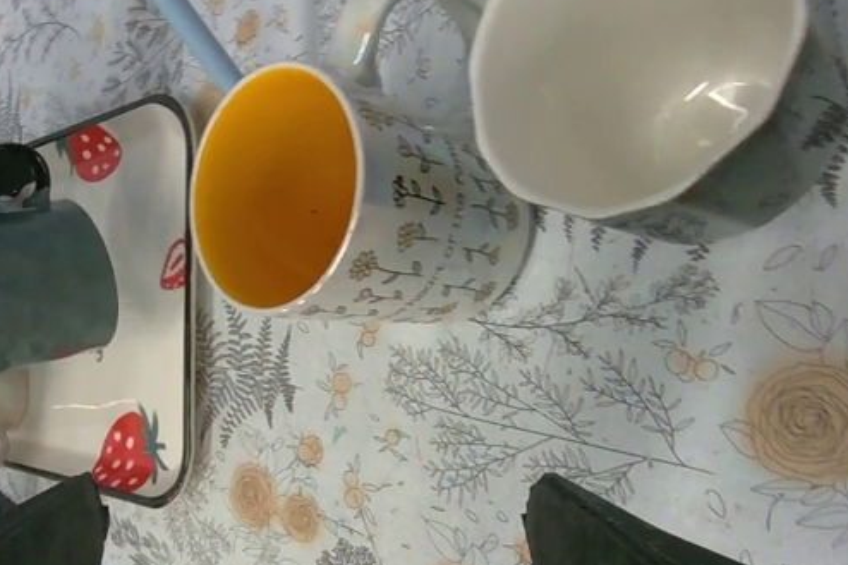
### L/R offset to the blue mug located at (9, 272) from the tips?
16 cm left, more or less.

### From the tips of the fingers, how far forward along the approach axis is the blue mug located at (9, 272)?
Something like 21 cm.

